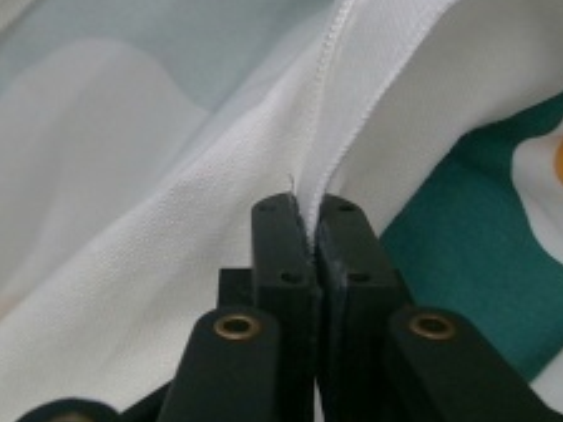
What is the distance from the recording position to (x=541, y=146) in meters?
0.25

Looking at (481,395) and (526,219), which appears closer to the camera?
(481,395)

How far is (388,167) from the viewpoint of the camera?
0.19 meters

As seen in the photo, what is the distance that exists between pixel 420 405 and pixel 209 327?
27mm

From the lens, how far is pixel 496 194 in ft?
0.81

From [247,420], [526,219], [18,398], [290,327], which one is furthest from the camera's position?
[526,219]

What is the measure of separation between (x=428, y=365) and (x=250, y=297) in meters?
0.03

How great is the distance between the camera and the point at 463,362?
6.6 centimetres

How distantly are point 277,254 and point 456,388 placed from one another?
0.116 feet

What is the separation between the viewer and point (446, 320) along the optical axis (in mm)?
74

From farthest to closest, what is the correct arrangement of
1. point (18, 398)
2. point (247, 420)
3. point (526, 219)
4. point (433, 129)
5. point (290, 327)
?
point (526, 219), point (433, 129), point (18, 398), point (290, 327), point (247, 420)

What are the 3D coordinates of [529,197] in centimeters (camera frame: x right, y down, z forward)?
(10.8, -0.6, 24.6)

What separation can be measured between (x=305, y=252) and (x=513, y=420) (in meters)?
0.04

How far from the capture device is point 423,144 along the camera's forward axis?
7.69 inches

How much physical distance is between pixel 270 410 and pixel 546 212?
221mm

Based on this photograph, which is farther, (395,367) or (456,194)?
(456,194)

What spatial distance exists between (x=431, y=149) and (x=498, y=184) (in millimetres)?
68

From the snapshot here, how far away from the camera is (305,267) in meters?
0.09

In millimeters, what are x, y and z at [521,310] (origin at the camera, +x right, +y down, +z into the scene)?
(97, 40, 228)

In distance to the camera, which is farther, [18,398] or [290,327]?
[18,398]

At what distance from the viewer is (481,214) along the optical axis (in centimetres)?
24.4

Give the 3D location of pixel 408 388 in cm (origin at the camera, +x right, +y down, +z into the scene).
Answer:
(1.5, 2.1, 6.6)

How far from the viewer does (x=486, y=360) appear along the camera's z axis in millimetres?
66
